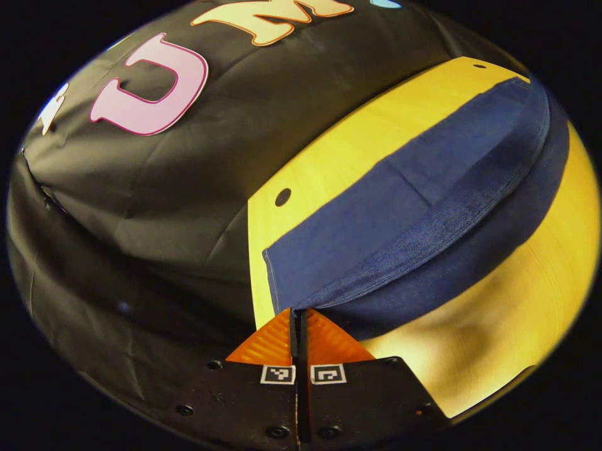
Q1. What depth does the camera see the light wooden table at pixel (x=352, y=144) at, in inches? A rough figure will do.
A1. 16 inches

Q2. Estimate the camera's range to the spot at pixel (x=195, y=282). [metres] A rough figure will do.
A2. 0.66 metres

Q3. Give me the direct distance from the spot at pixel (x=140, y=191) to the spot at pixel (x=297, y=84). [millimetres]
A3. 532 millimetres

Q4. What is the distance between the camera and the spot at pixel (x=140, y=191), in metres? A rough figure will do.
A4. 0.44 metres

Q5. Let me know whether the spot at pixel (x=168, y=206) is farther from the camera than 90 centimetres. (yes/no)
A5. No

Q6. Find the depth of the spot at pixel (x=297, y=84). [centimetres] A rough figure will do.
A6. 36 centimetres

